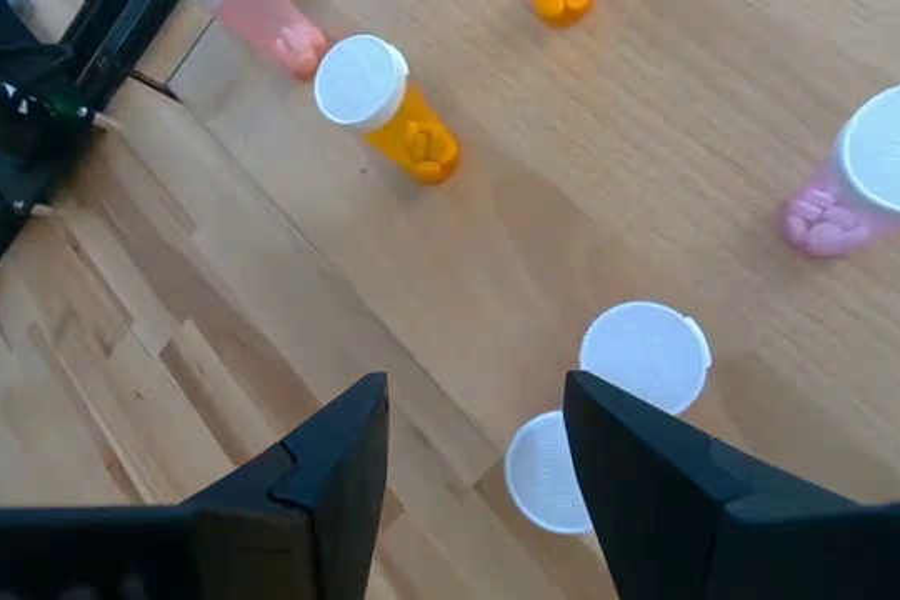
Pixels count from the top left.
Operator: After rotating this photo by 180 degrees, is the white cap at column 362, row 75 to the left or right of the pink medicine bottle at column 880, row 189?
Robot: right
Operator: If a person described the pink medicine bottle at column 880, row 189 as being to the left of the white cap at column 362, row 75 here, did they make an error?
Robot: yes
